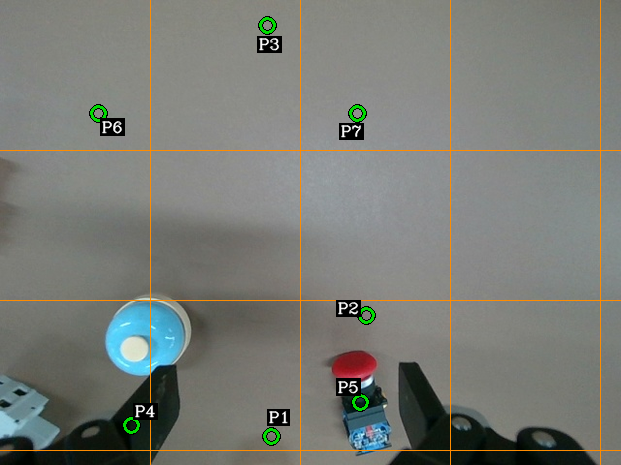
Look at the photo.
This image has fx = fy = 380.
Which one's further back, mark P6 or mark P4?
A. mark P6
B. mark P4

A.

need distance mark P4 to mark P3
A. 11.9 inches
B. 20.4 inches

A.

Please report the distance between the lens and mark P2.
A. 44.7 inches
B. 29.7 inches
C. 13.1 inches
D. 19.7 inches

C.

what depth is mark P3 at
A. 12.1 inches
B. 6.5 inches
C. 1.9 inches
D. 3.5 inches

A.

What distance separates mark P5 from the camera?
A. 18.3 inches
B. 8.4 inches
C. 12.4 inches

C.

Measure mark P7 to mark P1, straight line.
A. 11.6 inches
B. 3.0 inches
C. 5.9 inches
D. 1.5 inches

A.

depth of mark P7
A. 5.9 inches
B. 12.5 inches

B.

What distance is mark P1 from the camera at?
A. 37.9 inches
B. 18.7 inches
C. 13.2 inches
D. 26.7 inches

C.

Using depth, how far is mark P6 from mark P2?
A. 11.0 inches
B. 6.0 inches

A.

